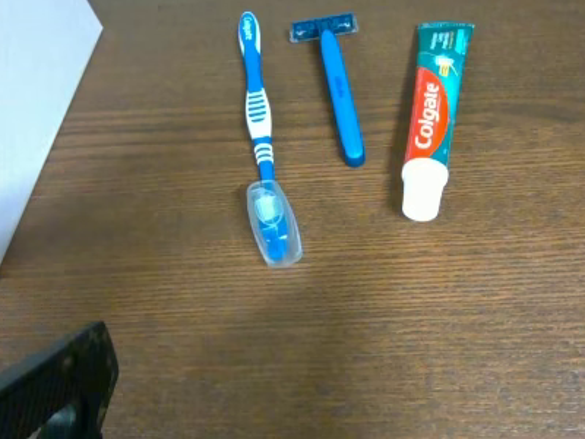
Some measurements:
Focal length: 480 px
Width of the toothpaste tube at column 443, row 35 please.
0.021 metres
The toothpaste tube at column 443, row 35 is how far from the camera?
It's roughly 0.283 metres from the lens.
